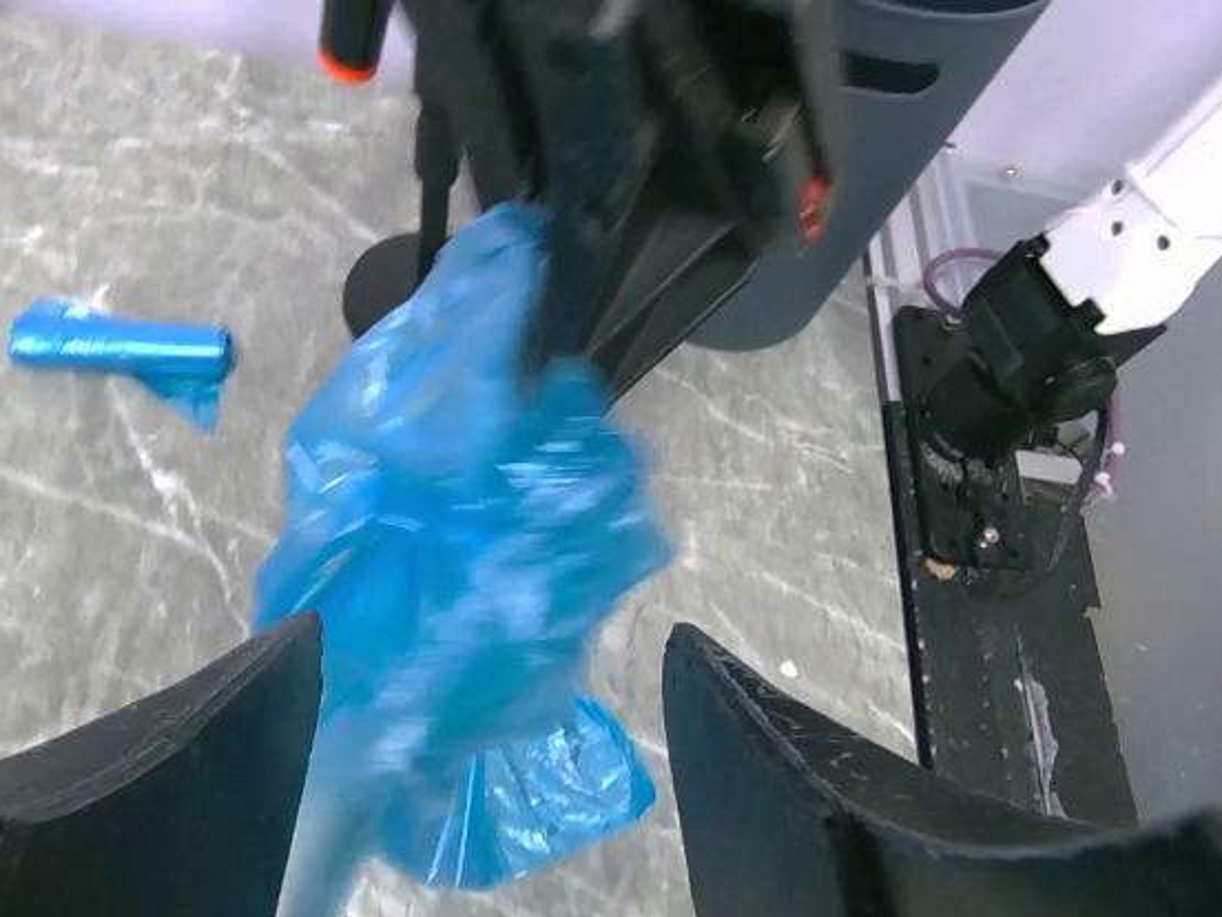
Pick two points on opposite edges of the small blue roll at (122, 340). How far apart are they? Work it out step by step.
Physical size ~ 12.2 cm
Opposite edges: (10, 332), (230, 349)
Apparent size = sqrt((230 - 10)**2 + (349 - 332)**2) = 221 px
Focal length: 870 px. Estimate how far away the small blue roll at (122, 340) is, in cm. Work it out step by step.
Depth = focal length * physical size / apparent size = 870 * 12.2 / 221 = 48.0 cm
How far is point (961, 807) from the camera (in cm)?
7.4
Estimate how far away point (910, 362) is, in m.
0.588
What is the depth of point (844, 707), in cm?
48.0
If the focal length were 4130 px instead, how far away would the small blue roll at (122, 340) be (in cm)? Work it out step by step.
Depth = focal length * physical size / apparent size = 4130 * 12.2 / 221 = 228.0 cm
